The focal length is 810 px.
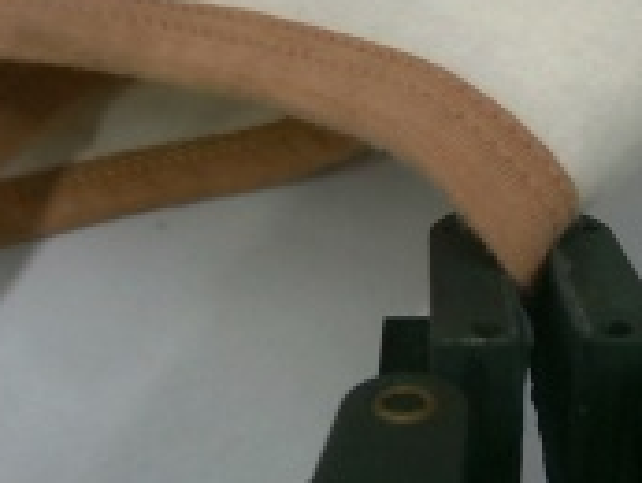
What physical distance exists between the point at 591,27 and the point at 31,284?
0.317 ft

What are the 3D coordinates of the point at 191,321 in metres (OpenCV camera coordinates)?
(-0.020, 0.013, 0.136)

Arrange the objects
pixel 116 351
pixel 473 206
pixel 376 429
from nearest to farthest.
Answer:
pixel 376 429, pixel 473 206, pixel 116 351

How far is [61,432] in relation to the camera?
13.2 cm

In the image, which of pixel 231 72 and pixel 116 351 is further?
pixel 116 351

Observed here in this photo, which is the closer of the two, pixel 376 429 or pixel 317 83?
pixel 376 429

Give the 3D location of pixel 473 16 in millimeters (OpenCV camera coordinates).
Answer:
(19, -28, 97)

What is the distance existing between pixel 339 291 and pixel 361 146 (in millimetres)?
26

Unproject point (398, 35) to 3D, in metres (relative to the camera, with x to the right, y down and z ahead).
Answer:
(0.010, -0.025, 0.097)

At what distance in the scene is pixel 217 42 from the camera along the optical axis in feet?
0.311

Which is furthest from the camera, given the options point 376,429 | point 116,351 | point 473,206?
point 116,351

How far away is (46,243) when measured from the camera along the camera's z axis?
0.463 feet

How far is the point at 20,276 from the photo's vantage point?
0.140 meters

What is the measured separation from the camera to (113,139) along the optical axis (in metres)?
0.145

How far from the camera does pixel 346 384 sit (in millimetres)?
132

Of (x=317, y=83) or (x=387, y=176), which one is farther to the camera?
(x=387, y=176)

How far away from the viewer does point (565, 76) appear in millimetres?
94

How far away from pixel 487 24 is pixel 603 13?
17 mm

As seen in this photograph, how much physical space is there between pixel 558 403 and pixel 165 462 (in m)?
0.072

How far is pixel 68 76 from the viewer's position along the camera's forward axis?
0.460 ft

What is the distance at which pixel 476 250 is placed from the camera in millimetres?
94

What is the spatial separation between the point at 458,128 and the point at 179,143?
0.220 ft

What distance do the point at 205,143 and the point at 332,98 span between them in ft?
0.181
